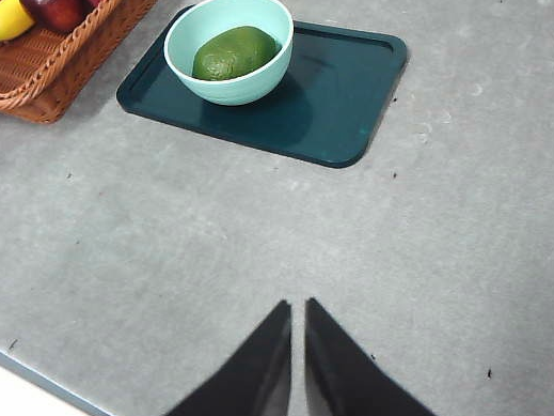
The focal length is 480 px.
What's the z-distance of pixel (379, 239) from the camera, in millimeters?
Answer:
The z-distance from the camera to pixel (379, 239) is 371 mm.
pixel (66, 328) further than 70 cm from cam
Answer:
nope
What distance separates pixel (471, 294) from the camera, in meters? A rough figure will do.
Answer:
In this image, the depth of pixel (471, 294) is roughly 0.34 m.
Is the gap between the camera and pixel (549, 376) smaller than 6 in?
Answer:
nope
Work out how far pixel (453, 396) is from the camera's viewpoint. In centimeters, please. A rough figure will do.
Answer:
Along the camera's viewing axis, pixel (453, 396) is 31 cm out.
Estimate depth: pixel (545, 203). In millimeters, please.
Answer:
Looking through the camera, pixel (545, 203) is about 360 mm away.
